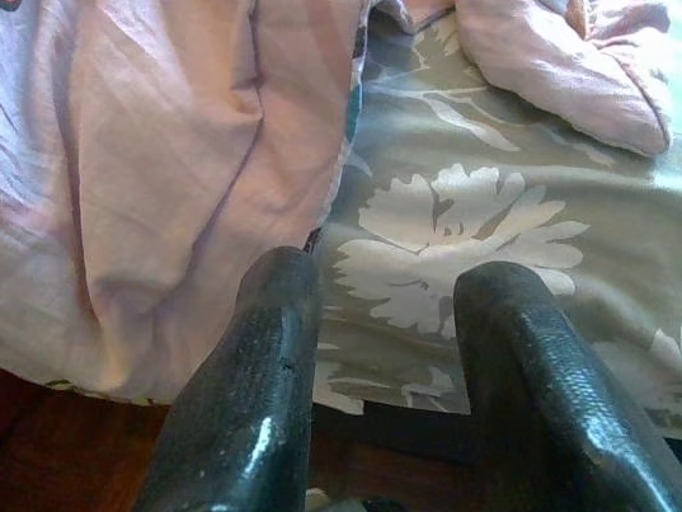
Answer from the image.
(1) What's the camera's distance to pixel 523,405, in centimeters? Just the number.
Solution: 6.5
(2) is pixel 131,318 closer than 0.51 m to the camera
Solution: Yes
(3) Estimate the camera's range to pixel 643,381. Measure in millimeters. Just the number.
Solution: 242
